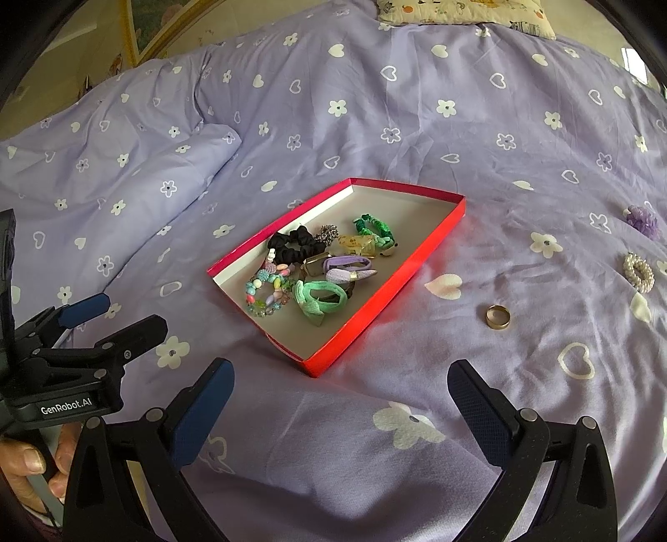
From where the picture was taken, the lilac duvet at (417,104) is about 41.4 centimeters away.
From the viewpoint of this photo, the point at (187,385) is 19.0 centimeters away.
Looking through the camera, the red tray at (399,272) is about 21.9 centimeters away.
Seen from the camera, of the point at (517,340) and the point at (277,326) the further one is the point at (277,326).
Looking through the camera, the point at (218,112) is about 61.8 centimeters away.
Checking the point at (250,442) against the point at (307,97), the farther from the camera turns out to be the point at (307,97).
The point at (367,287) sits 24.9 centimeters from the camera.
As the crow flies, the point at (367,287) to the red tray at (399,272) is 4.1 centimeters.
